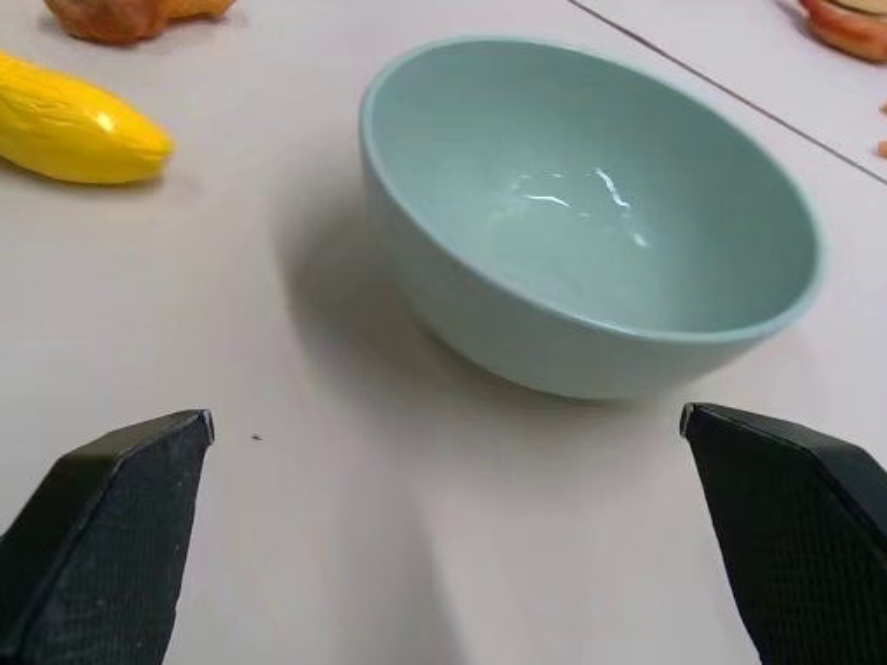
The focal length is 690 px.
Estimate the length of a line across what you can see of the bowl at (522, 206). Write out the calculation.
Actual size ≈ 11.5 cm
Endpoints: (361, 148), (805, 309)
Apparent size = sqrt((805 - 361)^2 + (309 - 148)^2) = 472 px
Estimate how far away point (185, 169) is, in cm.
25.0
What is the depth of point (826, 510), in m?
0.069
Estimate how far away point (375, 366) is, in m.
0.208
